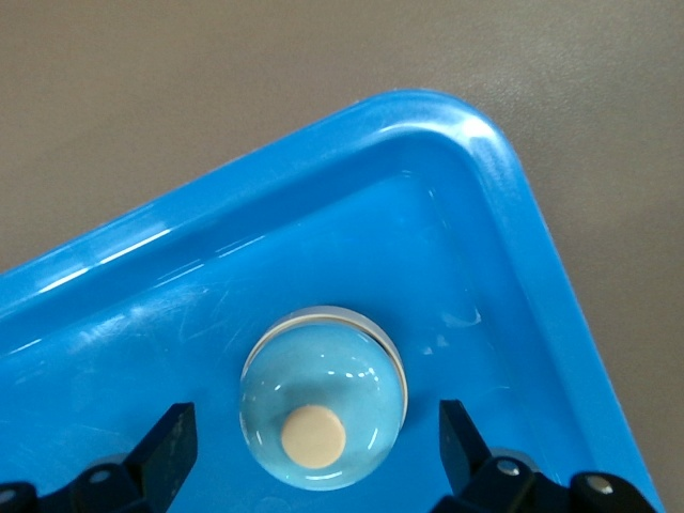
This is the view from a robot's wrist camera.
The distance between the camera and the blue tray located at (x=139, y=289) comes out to 16.5 cm.
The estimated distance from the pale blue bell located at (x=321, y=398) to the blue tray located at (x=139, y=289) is 8.8 cm.
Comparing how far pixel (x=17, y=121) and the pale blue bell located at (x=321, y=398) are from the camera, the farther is pixel (x=17, y=121).
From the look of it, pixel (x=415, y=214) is 15.9 cm from the camera.
